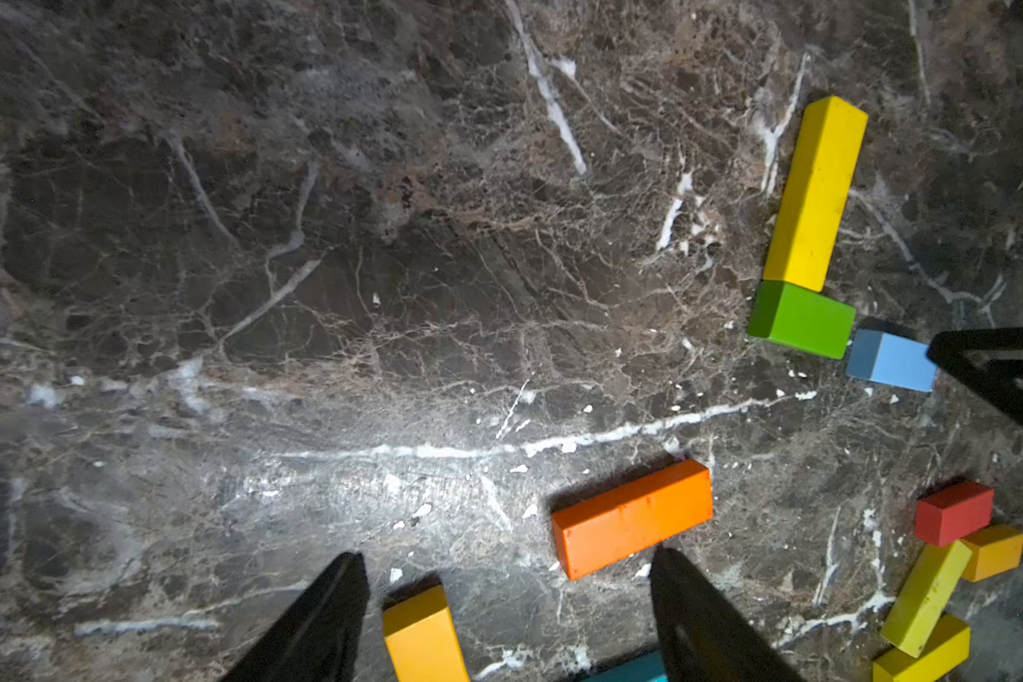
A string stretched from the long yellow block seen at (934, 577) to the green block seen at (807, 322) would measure 10 in.
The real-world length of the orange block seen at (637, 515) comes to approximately 4 in.
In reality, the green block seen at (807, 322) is 1 in wide.
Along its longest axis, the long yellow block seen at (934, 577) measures 3 in.
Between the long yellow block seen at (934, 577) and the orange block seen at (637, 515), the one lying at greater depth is the long yellow block.
